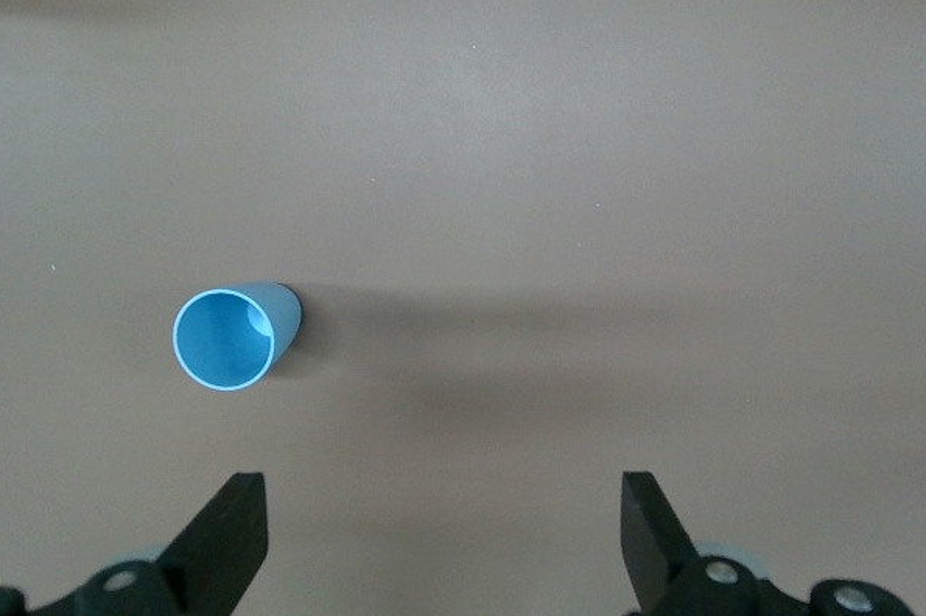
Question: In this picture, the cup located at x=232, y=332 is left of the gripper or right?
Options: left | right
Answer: left

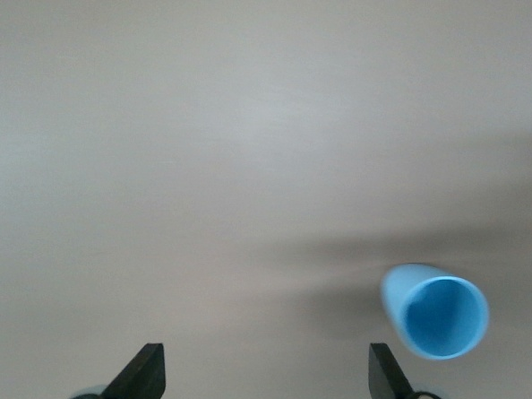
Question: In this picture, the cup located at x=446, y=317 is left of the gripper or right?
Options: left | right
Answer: right

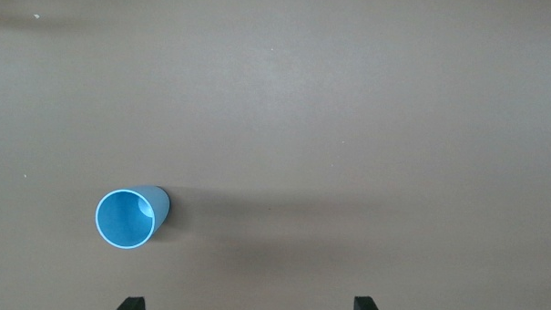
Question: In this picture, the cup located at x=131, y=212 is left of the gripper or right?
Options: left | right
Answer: left

